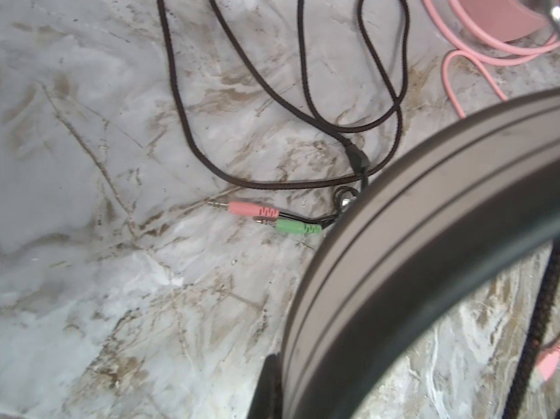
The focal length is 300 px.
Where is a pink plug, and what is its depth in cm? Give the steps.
Position in the image: (241, 208)
Edges: (210, 205), (279, 213)
Size in the image = √((279 − 210)² + (213 − 205)²) = 69 px
Physical size ≈ 4.8 cm
Depth = focal length × physical size ÷ size in the image = 300 × 4.8 ÷ 69 = 20.9 cm
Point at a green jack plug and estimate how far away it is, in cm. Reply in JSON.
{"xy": [286, 225], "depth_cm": 21.3}
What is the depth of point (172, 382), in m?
0.186
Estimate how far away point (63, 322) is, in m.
0.173
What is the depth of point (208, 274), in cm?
20.0
